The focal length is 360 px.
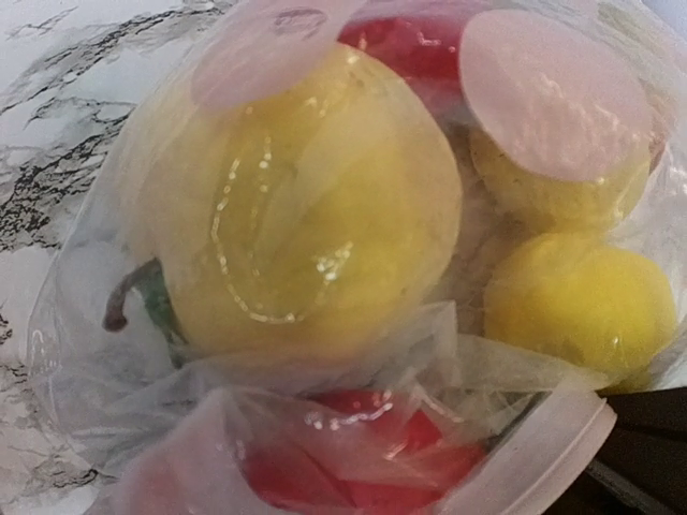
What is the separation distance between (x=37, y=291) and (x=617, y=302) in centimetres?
18.5

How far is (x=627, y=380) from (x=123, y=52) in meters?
0.210

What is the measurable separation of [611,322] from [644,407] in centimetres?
2.7

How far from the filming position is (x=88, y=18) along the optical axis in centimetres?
10.5

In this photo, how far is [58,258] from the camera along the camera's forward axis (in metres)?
0.096

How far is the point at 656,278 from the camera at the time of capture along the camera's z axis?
3.37 inches

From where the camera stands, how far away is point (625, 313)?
8.3 cm

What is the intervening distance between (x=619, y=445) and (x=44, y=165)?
200 millimetres

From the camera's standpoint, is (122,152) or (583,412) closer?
(583,412)

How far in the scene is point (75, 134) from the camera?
10.1cm

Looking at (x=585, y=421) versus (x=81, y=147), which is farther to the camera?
(x=81, y=147)

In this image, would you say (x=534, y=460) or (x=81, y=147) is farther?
(x=81, y=147)

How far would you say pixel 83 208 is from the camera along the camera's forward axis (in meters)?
0.101

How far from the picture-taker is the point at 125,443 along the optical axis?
89 mm

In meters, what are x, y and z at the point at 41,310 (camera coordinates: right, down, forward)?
(-0.104, 0.015, 0.091)

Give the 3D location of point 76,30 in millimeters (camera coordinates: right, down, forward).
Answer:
(-118, -101, 103)

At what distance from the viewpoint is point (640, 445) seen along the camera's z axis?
0.207ft

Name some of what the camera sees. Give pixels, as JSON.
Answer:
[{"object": "big yellow pepper", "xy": [312, 205]}, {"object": "bag", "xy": [98, 355]}]
